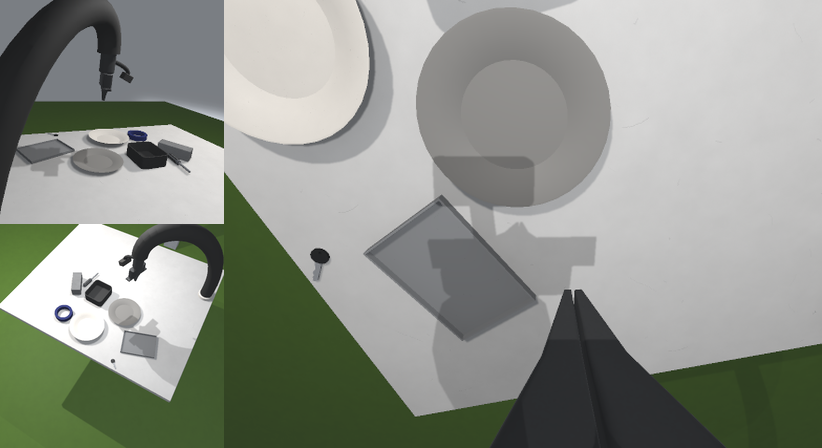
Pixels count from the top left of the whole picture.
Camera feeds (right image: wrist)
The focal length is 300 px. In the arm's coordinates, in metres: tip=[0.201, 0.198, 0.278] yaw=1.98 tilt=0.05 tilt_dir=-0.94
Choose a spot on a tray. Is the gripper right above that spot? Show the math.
Tray: pixel (450, 270)
Where the gripper would land: (556, 128)
Error right in the image ~ -0.137 m
Error up in the image ~ -0.186 m
Image right, in the arm's axes = (cos(yaw), sin(yaw)) = (cos(1.98), sin(1.98)) = (-0.398, 0.917)
Image up, in the arm's axes = (-sin(yaw), cos(yaw)) = (-0.917, -0.398)
Move = error right * image right + error up * image up = -0.137 * (-0.398, 0.917) + (-0.186) * (-0.917, -0.398) = (0.225, -0.052) m
Target = tip + move = (0.201, 0.198) + (0.225, -0.052) = (0.426, 0.146) m
Distance to move = sqrt(0.225**2 + (-0.052)**2) = 0.231 m
Lined up (within 0.02 m)? 0.231 >= 0.02, so no
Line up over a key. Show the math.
Key: pixel (320, 260)
Where the gripper would land: (556, 128)
Error right in the image ~ -0.309 m
Error up in the image ~ -0.172 m
Image right, in the arm's axes = (cos(yaw), sin(yaw)) = (cos(1.98), sin(1.98)) = (-0.398, 0.917)
Image up, in the arm's axes = (-sin(yaw), cos(yaw)) = (-0.917, -0.398)
Move = error right * image right + error up * image up = -0.309 * (-0.398, 0.917) + (-0.172) * (-0.917, -0.398) = (0.281, -0.215) m
Target = tip + move = (0.201, 0.198) + (0.281, -0.215) = (0.482, -0.017) m
Distance to move = sqrt(0.281**2 + (-0.215)**2) = 0.354 m
Lined up to begin with (within 0.02 m)? 0.354 >= 0.02, so no
